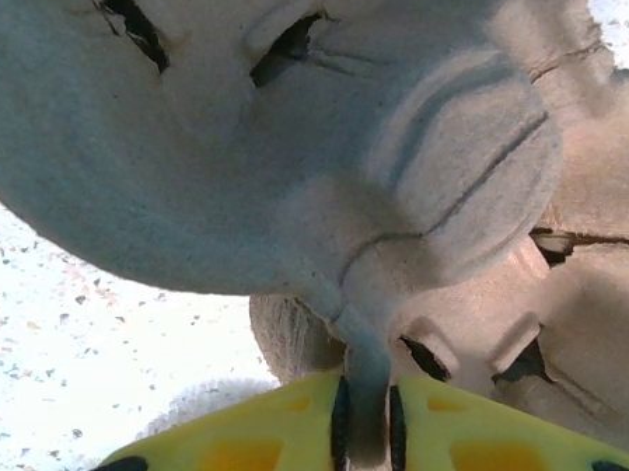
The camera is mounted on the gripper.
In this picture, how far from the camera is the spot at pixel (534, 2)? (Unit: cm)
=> 8.6
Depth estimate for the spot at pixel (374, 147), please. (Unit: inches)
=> 3.1
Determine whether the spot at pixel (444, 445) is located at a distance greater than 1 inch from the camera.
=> yep
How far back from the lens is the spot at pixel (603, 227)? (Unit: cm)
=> 11.5
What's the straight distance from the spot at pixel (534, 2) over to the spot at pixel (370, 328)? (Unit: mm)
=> 60
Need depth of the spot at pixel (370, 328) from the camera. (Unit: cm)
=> 8.4
